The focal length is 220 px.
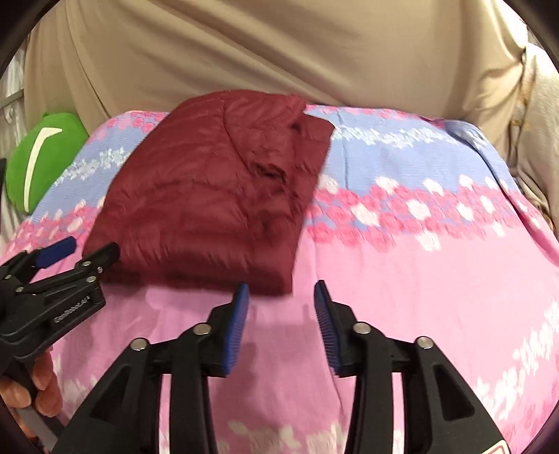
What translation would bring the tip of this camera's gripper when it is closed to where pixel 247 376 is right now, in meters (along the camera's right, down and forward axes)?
(-0.026, 0.075, 0.014)

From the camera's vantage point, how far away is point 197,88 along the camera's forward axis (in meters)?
0.392

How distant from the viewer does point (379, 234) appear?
244mm

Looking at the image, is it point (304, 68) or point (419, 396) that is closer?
point (419, 396)

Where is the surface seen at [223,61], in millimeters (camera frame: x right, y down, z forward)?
(-121, -370, 340)

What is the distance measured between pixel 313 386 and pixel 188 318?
125 millimetres

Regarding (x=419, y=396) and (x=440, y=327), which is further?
(x=440, y=327)

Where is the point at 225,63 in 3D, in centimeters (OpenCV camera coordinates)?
(-11.6, -36.8, 34.5)

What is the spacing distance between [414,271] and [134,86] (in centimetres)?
67.6

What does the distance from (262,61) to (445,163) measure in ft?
1.424

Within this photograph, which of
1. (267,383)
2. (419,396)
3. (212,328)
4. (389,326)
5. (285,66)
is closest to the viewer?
(419,396)

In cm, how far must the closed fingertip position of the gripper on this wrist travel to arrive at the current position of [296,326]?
6.3

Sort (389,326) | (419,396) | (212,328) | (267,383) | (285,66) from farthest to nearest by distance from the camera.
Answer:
(285,66)
(389,326)
(267,383)
(212,328)
(419,396)

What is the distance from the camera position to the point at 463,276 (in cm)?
19.3

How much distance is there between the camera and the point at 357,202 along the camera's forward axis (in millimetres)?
276

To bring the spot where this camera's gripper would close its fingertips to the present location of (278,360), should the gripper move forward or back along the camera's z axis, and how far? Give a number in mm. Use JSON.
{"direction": "forward", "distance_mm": 25}

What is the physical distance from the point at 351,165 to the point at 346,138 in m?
0.081

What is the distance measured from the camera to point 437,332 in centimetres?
15.9

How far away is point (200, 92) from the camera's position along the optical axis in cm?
40.4

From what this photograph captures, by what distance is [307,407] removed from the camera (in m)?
0.121

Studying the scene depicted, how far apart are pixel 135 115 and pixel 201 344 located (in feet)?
1.955

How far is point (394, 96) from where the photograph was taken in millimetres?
404

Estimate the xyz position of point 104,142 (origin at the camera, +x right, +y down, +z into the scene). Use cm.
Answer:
(-44.9, -23.7, 37.8)

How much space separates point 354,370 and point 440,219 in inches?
11.48

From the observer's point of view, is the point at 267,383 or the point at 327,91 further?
the point at 327,91

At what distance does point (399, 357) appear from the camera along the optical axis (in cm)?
6.2

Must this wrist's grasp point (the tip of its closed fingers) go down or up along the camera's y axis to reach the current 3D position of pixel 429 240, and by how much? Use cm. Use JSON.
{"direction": "up", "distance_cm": 3.0}
